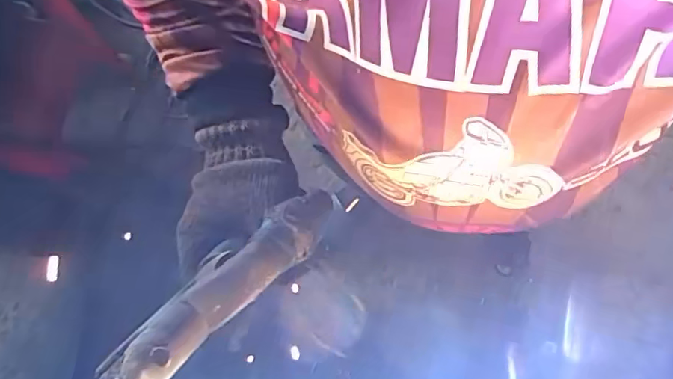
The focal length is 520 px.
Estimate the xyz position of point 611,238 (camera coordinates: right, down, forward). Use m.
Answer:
(0.698, 0.125, 1.281)

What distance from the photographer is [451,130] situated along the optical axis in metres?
0.27

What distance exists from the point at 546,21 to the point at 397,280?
3.544 feet

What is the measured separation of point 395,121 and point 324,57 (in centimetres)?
5.3

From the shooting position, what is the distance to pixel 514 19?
0.23 m

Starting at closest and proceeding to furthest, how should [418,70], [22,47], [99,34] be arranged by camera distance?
[418,70] < [22,47] < [99,34]

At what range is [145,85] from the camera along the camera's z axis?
138.2cm

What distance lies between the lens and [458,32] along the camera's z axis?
23.7 cm

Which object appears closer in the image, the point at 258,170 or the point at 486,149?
the point at 486,149

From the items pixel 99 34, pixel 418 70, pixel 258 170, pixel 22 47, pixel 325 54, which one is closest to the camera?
pixel 418 70

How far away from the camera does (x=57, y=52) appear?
1287 millimetres

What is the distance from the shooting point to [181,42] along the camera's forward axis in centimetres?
37.5

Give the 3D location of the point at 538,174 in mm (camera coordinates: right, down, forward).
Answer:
(108, -8, 274)

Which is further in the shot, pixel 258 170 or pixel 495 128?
pixel 258 170

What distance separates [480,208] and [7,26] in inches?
48.04

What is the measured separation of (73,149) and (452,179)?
117.9 centimetres

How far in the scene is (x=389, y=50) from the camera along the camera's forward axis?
0.842 feet

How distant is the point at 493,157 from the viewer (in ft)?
0.88

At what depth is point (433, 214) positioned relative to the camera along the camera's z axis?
0.33m

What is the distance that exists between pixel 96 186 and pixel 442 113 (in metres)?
1.18

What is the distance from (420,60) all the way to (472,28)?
29 millimetres

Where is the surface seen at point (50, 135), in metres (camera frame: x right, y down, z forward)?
(-0.636, -0.119, 1.225)

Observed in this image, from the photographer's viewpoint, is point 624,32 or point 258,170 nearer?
point 624,32
